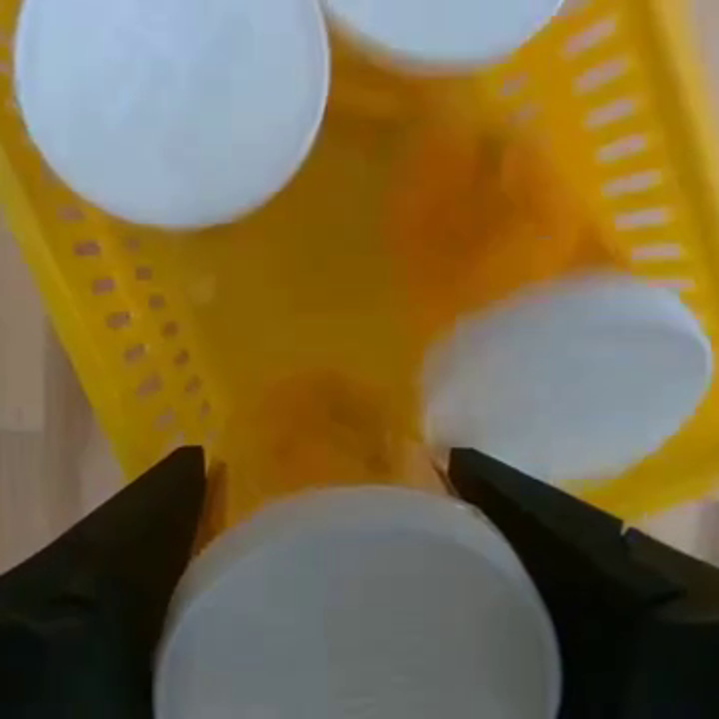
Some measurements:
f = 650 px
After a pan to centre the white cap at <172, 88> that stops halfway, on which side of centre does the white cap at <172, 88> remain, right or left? Left
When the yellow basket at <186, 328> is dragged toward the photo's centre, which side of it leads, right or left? Right
